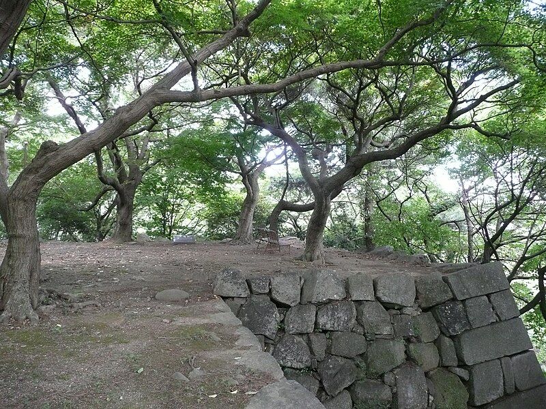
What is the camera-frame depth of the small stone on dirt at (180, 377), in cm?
254.1
